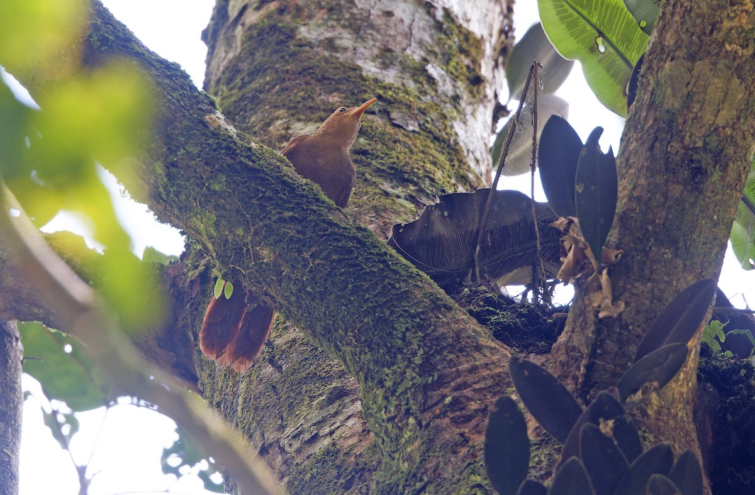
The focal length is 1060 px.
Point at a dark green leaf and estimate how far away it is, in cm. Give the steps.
Position in the image: (460, 234)
Edge pixels: (387, 241), (559, 235)
Span in pixels = √((559 - 387)² + (241 - 235)²) = 172 px
Physical span ≈ 20.9 cm
Depth = focal length · physical span / span in pixels = 1060 · 20.9 / 172 = 128.8 cm
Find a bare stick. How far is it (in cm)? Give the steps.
Position in the image: (497, 175)
Edge pixels: (472, 279), (532, 65)
Span in pixels = √((532 - 472)² + (279 - 65)²) = 222 px
Physical span ≈ 26.3 cm
Depth = focal length · physical span / span in pixels = 1060 · 26.3 / 222 = 125.6 cm
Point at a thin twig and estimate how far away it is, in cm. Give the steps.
Position in the image: (531, 194)
Edge pixels: (533, 60), (543, 300)
Span in pixels = √((543 - 533)² + (300 - 60)²) = 240 px
Physical span ≈ 28.5 cm
Depth = focal length · physical span / span in pixels = 1060 · 28.5 / 240 = 125.9 cm
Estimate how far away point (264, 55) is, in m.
1.757
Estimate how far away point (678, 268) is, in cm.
99.5
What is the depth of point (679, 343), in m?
0.933
